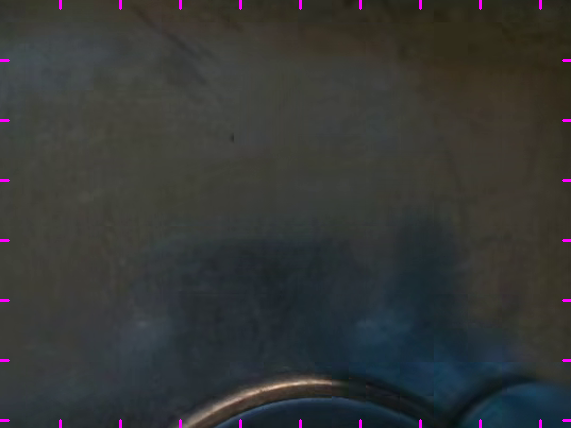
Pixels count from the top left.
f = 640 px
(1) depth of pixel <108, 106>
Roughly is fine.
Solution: approx. 0.16m
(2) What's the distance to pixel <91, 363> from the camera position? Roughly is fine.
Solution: approx. 0.15m
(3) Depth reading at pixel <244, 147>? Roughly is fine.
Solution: approx. 0.16m
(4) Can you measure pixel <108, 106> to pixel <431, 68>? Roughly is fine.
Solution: approx. 0.08m
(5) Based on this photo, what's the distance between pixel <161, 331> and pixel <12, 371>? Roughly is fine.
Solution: approx. 0.03m
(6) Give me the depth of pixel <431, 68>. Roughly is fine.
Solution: approx. 0.17m
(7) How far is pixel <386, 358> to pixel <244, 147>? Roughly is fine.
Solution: approx. 0.07m
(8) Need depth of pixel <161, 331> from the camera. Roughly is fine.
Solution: approx. 0.16m
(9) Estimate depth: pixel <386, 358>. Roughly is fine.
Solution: approx. 0.16m
